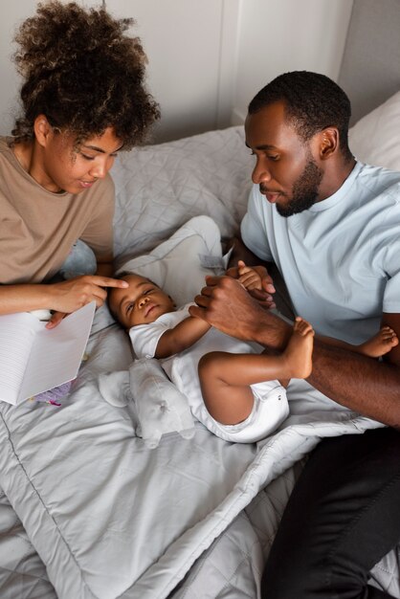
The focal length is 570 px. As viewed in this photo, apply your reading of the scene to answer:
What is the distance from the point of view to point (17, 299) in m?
1.39

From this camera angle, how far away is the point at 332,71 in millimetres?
2252

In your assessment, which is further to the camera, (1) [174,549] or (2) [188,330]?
(2) [188,330]

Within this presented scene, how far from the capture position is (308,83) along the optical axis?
50.4 inches

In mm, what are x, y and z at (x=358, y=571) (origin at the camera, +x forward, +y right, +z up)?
(1080, 299, -513)

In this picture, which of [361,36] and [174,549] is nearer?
[174,549]

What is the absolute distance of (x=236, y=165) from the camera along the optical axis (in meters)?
2.08

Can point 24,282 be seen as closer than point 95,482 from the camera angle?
No

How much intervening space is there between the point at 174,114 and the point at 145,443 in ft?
6.26

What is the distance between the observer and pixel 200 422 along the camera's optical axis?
53.9 inches

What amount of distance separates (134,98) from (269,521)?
3.18 feet

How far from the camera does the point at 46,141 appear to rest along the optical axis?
4.17 ft

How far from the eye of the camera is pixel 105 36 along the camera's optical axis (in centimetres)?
127

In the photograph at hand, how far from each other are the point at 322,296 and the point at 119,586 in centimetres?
79

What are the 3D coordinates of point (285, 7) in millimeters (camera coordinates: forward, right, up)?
(2344, 351, 1197)

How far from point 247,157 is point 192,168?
9.0 inches

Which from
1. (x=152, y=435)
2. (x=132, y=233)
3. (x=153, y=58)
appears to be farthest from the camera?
(x=153, y=58)

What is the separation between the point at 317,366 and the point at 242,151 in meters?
1.17

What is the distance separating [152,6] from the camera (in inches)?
95.2

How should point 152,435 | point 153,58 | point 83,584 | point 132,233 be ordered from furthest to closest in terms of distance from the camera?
point 153,58 → point 132,233 → point 152,435 → point 83,584

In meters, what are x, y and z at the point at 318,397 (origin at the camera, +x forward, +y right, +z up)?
(1.39, 0.29, -0.24)

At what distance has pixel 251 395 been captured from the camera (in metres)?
1.28

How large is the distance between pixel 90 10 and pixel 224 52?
151cm
